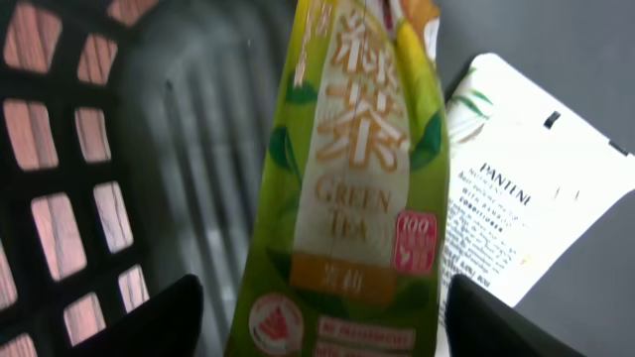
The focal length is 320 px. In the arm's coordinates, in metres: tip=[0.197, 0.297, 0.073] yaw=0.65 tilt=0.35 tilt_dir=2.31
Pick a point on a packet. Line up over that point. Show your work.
Packet: at (338, 298)
Going straight down, the gripper lands at: (316, 294)
Error right in the picture: about 0.007 m
Error up in the picture: about 0.006 m
Picture right, in the arm's axes = (cos(yaw), sin(yaw)) = (cos(0.65), sin(0.65)) = (0.796, 0.605)
Picture up, in the arm's axes = (-sin(yaw), cos(yaw)) = (-0.605, 0.796)
Move = error right * picture right + error up * picture up = 0.007 * (0.796, 0.605) + 0.006 * (-0.605, 0.796) = (0.002, 0.009) m
New position = tip + move = (0.197, 0.297) + (0.002, 0.009) = (0.199, 0.306) m
Distance to move = sqrt(0.002^2 + 0.009^2) = 0.009 m
Lined up already (within 0.02 m)? 0.009 < 0.02, so yes
